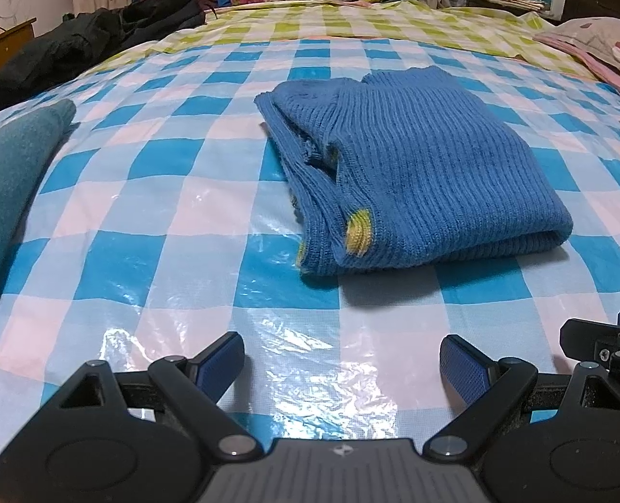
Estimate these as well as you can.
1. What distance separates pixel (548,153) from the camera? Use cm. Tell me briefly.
28.2 cm.
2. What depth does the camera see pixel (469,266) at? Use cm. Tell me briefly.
The depth is 19.5 cm.
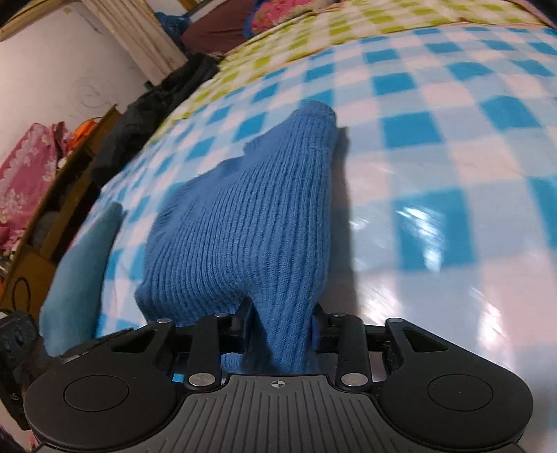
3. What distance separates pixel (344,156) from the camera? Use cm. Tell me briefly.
22.9 cm.
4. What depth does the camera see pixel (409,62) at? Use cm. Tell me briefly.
The depth is 27.2 cm.
